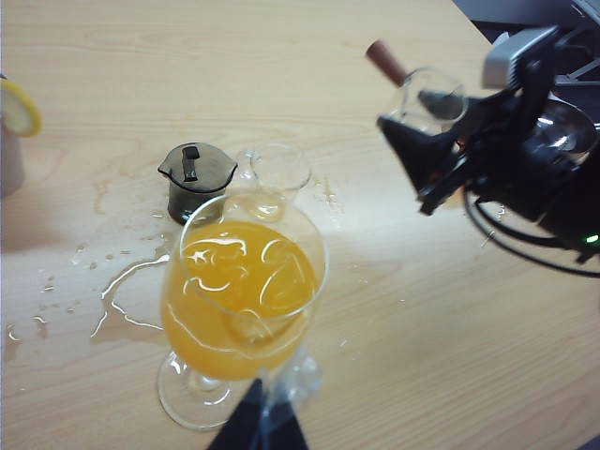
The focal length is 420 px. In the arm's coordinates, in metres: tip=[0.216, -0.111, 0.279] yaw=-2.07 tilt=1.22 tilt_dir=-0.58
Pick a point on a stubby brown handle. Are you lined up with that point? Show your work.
Stubby brown handle: at (380, 55)
Where the gripper would land, going straight down: below the image
Error right in the image ≈ 0.090 m
Error up in the image ≈ 0.340 m
Image right, in the arm's axes = (cos(yaw), sin(yaw)) = (cos(-2.07), sin(-2.07)) = (-0.479, -0.878)
Image up, in the arm's axes = (-sin(yaw), cos(yaw)) = (0.878, -0.479)
Move = error right × image right + error up × image up = 0.090 × (-0.479, -0.878) + 0.340 × (0.878, -0.479) = (0.255, -0.242) m
Goal = tip + move = (0.216, -0.111) + (0.255, -0.242) = (0.471, -0.353) m
Length of the move = √(0.255² + (-0.242)²) = 0.352 m
Lined up (within 0.02 m)? 0.352 ≥ 0.02, so no
